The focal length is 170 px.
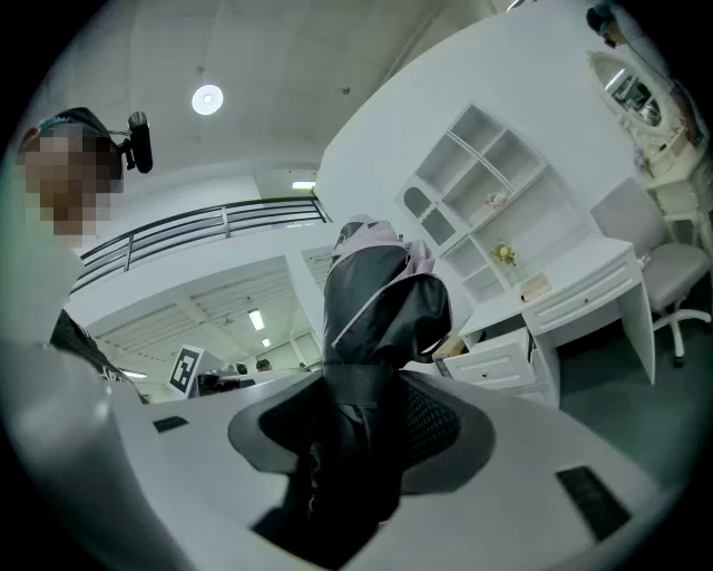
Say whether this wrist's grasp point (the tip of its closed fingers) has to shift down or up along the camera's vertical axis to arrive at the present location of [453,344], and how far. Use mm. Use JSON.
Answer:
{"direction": "down", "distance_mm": 367}

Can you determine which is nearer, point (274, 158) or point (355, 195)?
point (355, 195)

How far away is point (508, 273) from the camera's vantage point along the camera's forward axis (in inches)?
41.87

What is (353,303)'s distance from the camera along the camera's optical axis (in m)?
0.10

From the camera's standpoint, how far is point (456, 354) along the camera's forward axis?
102.6 cm

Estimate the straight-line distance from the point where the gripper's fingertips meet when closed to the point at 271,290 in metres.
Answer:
3.42

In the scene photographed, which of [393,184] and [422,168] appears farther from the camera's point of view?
[393,184]

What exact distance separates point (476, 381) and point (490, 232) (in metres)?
1.13

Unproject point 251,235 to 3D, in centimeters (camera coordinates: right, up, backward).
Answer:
(-141.0, 66.6, -195.6)

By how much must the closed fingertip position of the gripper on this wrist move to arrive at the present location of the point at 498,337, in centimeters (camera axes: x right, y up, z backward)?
(86.6, -25.9, -71.6)

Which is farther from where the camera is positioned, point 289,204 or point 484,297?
point 289,204

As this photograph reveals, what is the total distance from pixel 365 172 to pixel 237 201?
2.39m

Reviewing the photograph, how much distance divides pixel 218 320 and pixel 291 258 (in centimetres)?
235.0

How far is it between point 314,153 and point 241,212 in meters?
2.76

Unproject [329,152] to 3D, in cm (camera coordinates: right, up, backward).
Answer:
(-46.8, 220.3, -230.8)

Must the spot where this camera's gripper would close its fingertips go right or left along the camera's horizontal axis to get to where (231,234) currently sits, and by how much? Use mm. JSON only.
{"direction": "left", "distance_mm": 1849}

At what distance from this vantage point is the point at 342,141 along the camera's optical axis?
2.00 meters

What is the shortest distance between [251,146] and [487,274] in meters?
4.96

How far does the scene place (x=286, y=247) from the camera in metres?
2.12

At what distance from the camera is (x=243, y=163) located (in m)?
2.68

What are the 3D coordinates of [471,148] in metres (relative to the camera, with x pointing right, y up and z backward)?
(0.793, 0.954, -0.833)

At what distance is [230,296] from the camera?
8.230ft

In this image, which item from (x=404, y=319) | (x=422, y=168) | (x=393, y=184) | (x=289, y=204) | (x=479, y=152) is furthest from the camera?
(x=289, y=204)

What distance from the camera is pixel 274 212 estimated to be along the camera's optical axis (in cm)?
255.7

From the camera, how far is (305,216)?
9.036 ft

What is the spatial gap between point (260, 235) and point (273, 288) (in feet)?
4.34

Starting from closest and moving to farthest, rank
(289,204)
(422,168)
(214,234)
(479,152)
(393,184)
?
(479,152) → (422,168) → (393,184) → (214,234) → (289,204)
